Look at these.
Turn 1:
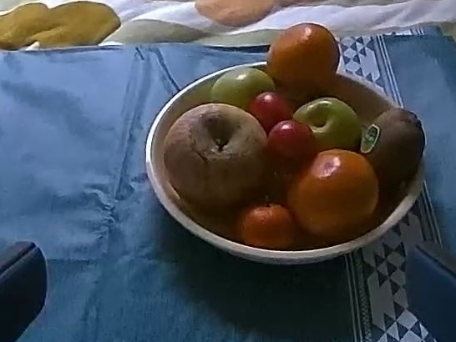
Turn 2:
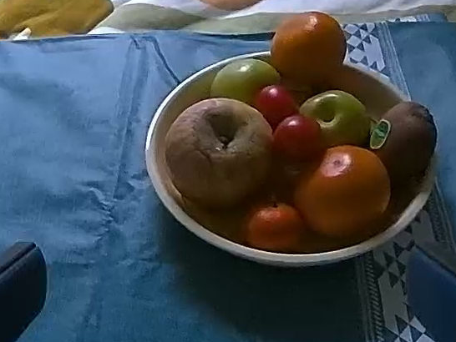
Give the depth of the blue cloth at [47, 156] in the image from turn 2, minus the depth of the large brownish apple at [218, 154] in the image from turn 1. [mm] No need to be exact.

68 millimeters

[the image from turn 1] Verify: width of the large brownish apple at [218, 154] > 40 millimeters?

yes

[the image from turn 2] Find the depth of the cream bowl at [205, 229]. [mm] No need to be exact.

387 millimeters

